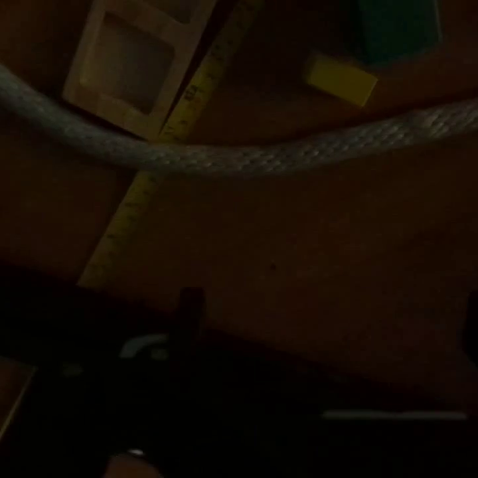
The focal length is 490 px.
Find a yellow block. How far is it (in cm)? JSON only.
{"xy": [340, 80], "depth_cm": 24.3}
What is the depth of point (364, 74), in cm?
24.2
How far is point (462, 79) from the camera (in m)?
0.270
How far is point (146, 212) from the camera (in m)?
0.303
